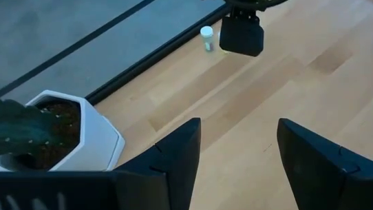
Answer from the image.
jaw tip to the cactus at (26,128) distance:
320 millimeters
